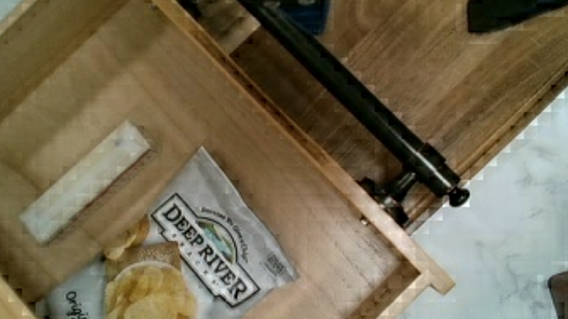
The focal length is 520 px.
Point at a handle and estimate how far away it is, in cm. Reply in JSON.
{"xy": [351, 90], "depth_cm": 38.6}
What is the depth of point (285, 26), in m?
0.393
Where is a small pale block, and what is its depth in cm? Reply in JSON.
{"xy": [83, 184], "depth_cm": 41.6}
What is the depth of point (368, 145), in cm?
44.9
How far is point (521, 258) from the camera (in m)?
0.447
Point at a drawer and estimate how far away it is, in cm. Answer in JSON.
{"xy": [207, 116], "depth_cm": 44.9}
